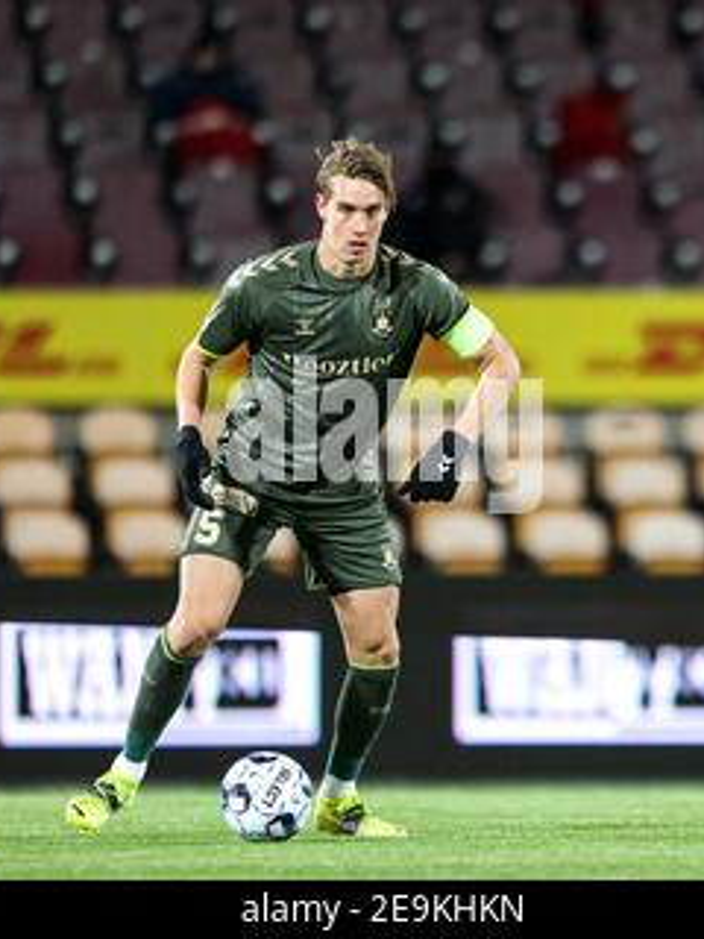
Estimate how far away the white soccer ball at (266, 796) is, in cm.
956.2
